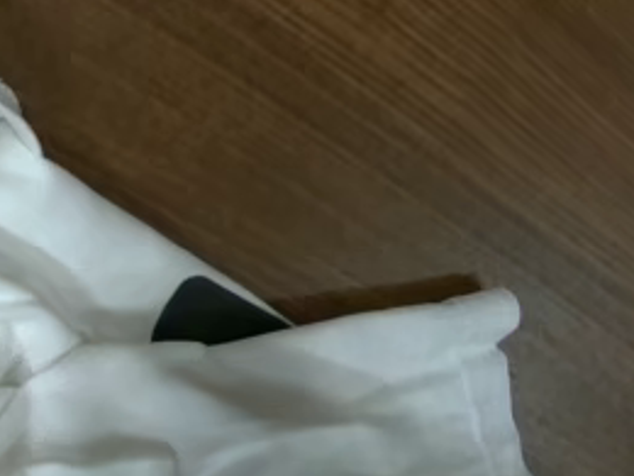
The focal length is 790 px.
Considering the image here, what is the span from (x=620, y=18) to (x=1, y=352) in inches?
8.43

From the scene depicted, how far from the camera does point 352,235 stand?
0.793 ft

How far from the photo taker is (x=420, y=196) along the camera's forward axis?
9.86 inches

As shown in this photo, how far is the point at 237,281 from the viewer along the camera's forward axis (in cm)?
22.6

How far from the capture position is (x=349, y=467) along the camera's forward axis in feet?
0.80

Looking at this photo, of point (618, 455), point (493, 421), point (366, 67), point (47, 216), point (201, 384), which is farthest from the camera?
point (618, 455)

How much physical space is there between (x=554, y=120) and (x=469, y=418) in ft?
0.32

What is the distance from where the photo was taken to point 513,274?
273 millimetres

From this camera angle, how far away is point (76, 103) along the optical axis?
19.6cm

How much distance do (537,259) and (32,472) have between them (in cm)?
17.4

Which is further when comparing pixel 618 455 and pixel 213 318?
pixel 618 455

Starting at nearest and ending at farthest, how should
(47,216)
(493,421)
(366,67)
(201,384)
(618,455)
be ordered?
(47,216) < (201,384) < (366,67) < (493,421) < (618,455)

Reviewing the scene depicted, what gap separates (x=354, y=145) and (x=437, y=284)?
5.4 cm

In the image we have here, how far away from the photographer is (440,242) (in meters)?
0.26

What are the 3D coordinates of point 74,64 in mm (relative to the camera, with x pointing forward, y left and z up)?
(194, 61, 44)

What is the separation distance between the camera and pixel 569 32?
0.873ft

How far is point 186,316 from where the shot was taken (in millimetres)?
216

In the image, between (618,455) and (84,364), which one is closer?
(84,364)

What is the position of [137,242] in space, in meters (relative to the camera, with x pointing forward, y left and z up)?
(0.205, 0.047, -0.001)

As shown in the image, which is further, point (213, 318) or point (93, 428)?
point (213, 318)

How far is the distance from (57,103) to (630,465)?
24.7 cm

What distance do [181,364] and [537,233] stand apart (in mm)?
128

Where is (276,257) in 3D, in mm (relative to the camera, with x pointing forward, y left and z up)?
(231, 12, -6)
